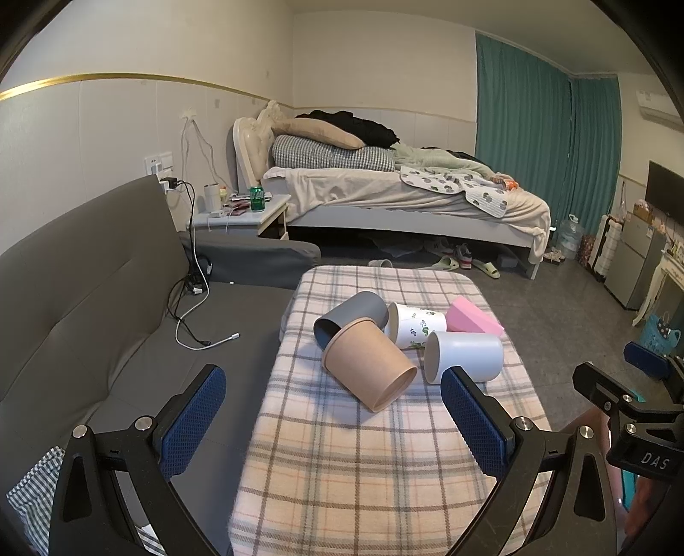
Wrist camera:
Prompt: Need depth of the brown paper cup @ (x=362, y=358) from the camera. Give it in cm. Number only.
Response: 28

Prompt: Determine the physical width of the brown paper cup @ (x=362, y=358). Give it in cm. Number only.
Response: 7

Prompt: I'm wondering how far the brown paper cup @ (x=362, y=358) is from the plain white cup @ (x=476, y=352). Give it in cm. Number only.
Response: 15

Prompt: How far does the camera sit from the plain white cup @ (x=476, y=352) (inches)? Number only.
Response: 11

